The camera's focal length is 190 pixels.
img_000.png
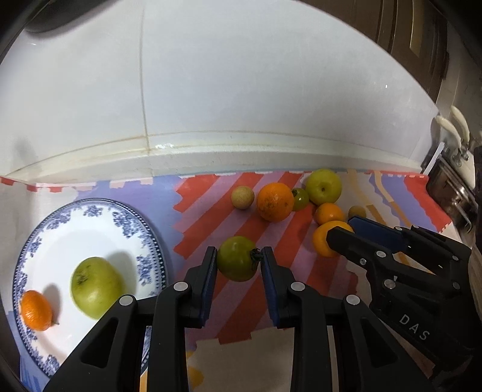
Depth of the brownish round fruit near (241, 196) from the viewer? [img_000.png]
The brownish round fruit near (241, 196) sits about 19.9 cm away.

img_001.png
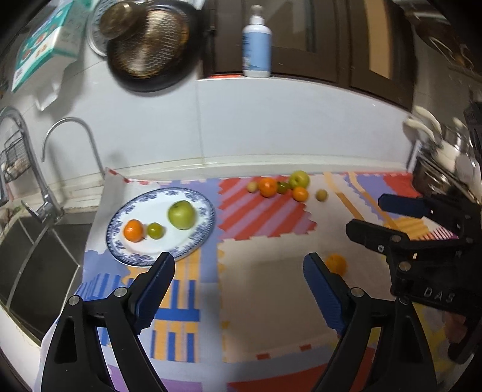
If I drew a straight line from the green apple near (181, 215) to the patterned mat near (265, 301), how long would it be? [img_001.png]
It comes to 18.5 cm.

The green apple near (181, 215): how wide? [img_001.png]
4.7 cm or so.

